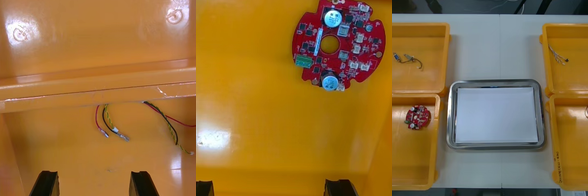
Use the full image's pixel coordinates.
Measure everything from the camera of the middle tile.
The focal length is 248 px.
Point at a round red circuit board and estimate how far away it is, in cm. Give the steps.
Position in the image: (338, 43)
Edges: (292, 43), (385, 43)
Apparent size = 385 - 292 = 93 px
Real size: about 9.2 cm
Distance from the camera = focal length * real size / apparent size = 248 * 9.2 / 93 = 24.5 cm
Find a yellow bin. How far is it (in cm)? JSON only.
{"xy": [220, 66], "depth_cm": 25.6}
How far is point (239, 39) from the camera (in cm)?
24.7
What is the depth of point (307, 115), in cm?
28.3
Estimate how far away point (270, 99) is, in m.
0.273
